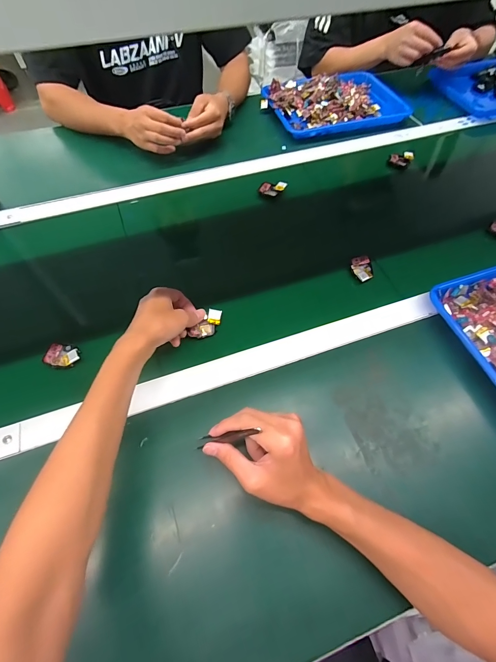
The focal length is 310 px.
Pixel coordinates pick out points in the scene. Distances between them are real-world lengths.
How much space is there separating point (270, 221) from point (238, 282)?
0.456ft

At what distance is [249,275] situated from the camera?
65.4 cm

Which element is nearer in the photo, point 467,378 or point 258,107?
point 467,378

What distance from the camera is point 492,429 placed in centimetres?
42.7

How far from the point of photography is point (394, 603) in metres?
0.318

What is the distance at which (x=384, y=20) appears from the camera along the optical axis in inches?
34.51

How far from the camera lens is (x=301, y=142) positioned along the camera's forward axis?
744mm

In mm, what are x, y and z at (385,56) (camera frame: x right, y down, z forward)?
(361, -719, 815)

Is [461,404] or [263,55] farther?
[263,55]

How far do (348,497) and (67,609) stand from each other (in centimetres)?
26.5

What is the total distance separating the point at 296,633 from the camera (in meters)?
0.323

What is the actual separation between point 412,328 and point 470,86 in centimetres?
89.6

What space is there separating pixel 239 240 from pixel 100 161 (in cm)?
47.7

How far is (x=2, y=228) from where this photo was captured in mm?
589

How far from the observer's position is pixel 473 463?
1.307 ft

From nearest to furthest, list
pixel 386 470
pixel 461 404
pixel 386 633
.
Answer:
1. pixel 386 470
2. pixel 461 404
3. pixel 386 633

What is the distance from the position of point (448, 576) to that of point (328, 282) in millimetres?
433

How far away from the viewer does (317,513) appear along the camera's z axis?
0.324 m

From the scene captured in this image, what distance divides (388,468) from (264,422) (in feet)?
0.625

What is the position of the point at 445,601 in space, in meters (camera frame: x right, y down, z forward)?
(0.184, 0.253, 0.291)

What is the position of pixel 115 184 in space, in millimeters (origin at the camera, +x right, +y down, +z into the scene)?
(-361, -399, 848)

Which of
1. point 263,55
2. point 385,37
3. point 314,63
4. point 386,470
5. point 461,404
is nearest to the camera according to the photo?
point 386,470

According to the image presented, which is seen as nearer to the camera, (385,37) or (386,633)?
(386,633)
